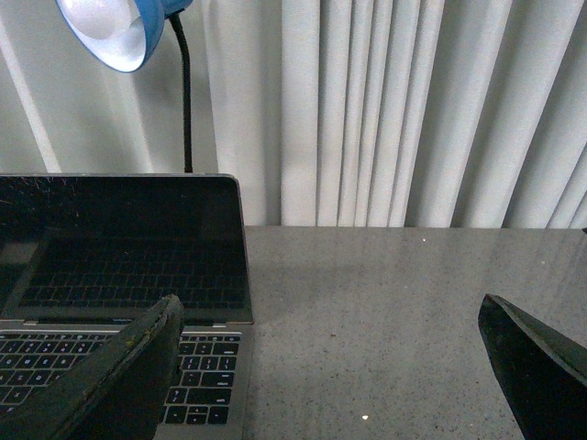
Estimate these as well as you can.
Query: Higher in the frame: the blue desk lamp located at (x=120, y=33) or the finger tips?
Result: The blue desk lamp located at (x=120, y=33)
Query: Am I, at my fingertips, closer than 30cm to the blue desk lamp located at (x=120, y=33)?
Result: No
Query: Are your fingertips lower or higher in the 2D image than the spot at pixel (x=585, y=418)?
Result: Higher
